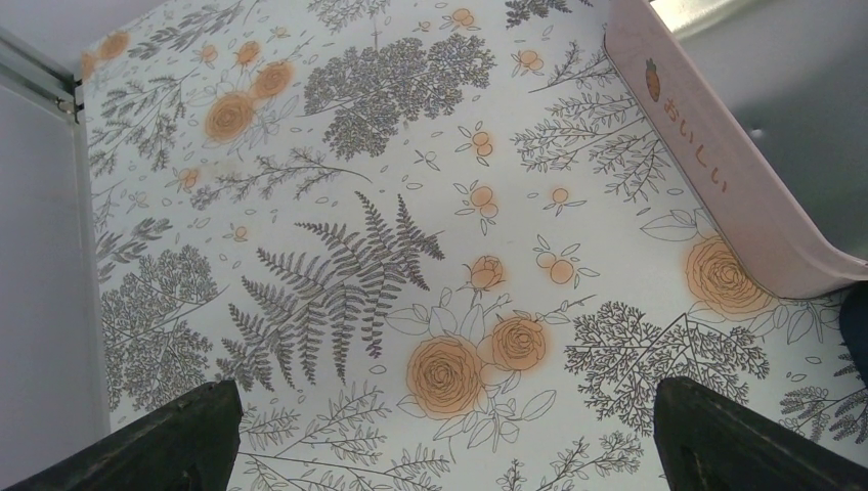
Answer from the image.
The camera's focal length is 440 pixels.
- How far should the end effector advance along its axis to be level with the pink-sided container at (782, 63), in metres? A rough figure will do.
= 0.18
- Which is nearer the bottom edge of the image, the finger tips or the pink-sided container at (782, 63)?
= the finger tips
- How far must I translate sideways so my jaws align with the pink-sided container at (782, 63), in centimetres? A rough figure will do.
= 18 right
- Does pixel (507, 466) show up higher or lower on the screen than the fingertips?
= lower
